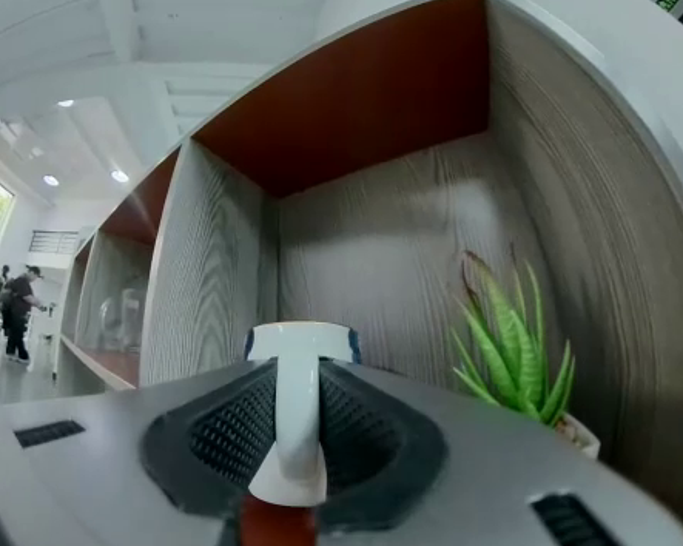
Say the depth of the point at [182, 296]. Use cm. 14.2 centimeters.
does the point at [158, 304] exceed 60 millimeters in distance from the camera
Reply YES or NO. YES.
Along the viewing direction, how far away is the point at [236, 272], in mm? 196 millimeters.
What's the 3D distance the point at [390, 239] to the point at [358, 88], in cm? 12.7 centimeters.
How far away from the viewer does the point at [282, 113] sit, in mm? 151 millimeters.
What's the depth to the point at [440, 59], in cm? 11.7 centimeters.
